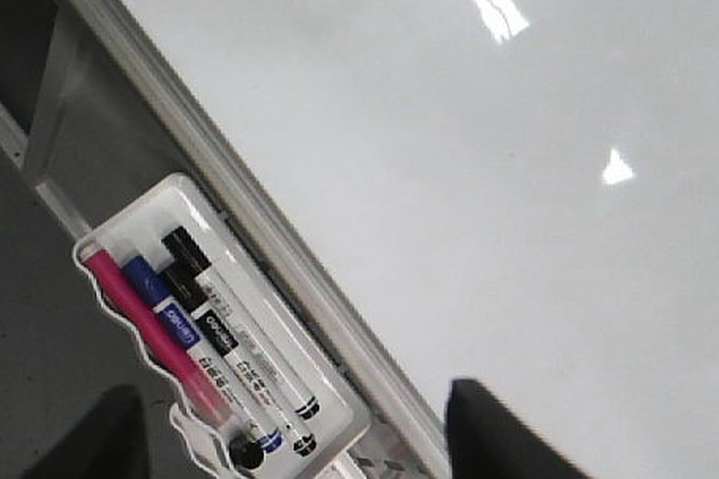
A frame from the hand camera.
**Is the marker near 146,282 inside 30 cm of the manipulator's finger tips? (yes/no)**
No

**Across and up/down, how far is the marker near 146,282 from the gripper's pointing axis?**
Left 9.0 cm, then down 12.0 cm

